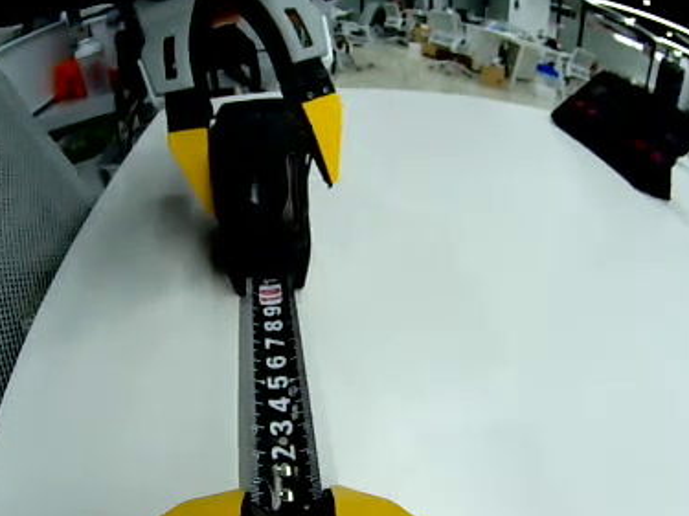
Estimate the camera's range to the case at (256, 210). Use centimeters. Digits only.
17.6

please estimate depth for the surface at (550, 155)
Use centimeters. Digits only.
39.7

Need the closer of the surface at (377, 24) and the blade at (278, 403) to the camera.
blade at (278, 403)

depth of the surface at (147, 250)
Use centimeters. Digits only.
22.1

